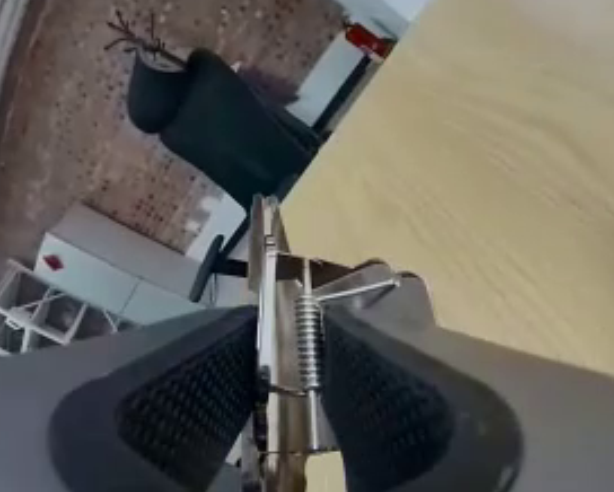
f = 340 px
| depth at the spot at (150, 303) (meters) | 2.87 |
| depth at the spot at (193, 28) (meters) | 1.99 |
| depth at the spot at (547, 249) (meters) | 0.19 |
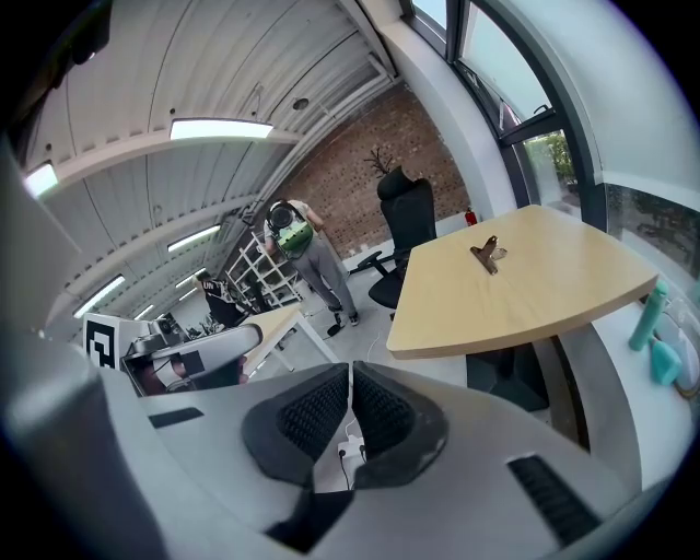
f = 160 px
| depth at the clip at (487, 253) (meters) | 0.37 |
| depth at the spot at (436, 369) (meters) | 0.91 |
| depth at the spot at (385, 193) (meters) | 1.15 |
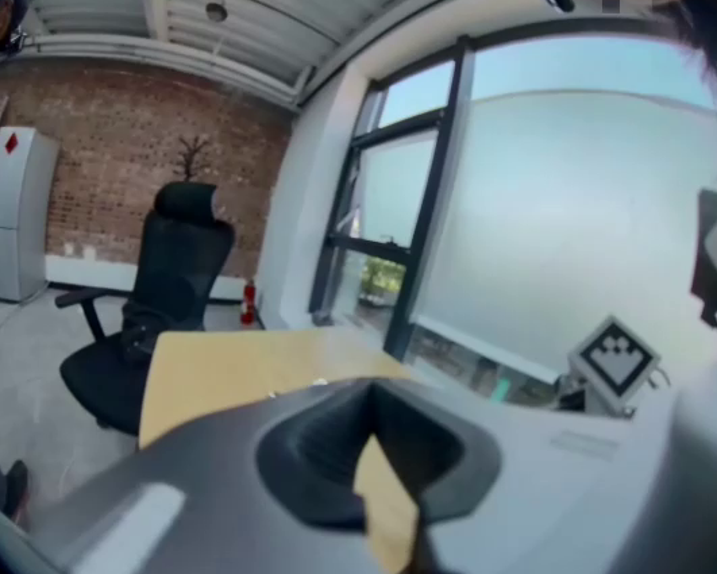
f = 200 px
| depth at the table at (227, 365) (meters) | 0.40 |
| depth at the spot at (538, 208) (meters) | 0.62 |
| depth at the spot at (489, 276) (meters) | 0.78 |
